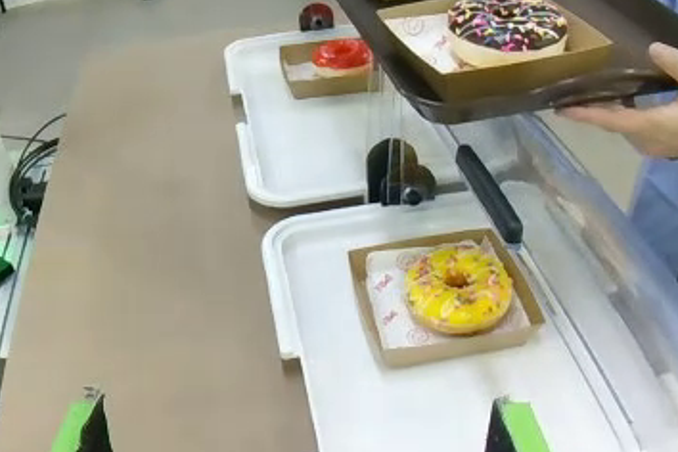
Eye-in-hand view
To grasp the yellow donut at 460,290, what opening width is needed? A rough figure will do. 0.09m
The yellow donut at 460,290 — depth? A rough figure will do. 0.58m
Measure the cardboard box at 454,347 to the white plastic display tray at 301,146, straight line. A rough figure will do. 0.37m
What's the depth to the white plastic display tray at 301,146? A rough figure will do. 0.84m
